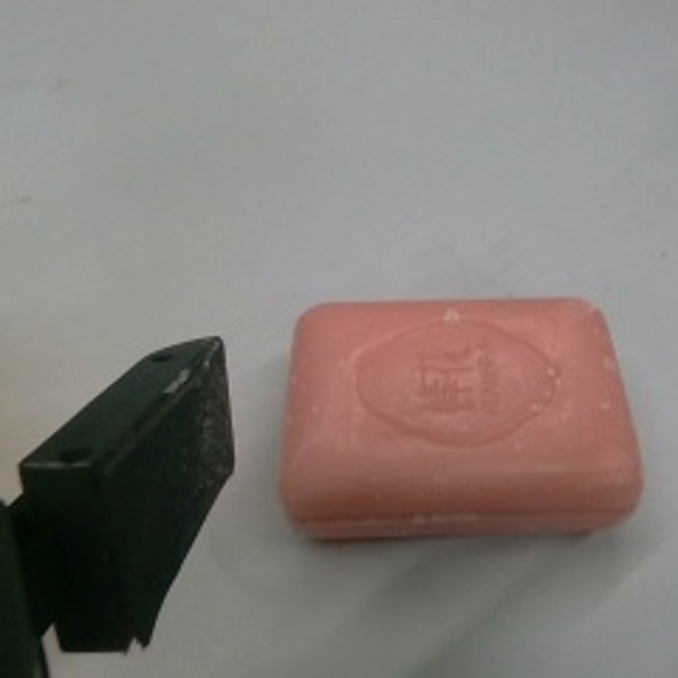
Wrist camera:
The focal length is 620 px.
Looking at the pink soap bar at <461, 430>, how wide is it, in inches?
Approx. 2.0 in
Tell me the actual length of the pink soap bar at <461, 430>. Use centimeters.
Approx. 7.3 cm
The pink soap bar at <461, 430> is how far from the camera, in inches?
Approx. 5.0 in
